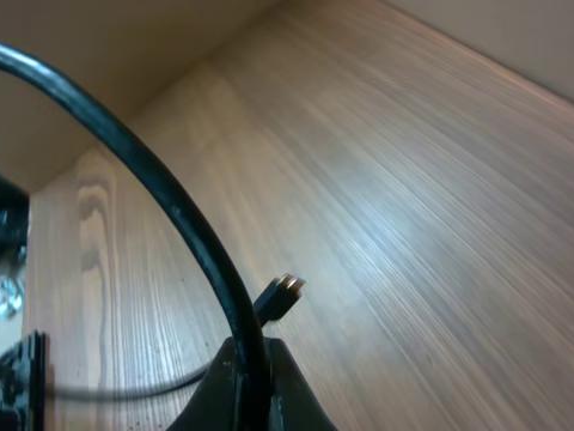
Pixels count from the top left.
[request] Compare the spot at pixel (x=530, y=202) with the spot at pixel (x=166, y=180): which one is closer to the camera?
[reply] The spot at pixel (x=166, y=180).
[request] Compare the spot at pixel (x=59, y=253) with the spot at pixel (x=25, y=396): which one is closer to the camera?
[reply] The spot at pixel (x=25, y=396).
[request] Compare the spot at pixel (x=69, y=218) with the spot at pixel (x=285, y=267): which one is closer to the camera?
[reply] The spot at pixel (x=285, y=267).
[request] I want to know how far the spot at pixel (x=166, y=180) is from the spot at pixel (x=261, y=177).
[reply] ~47.7 cm.
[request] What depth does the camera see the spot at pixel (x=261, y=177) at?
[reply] ~54.6 cm.
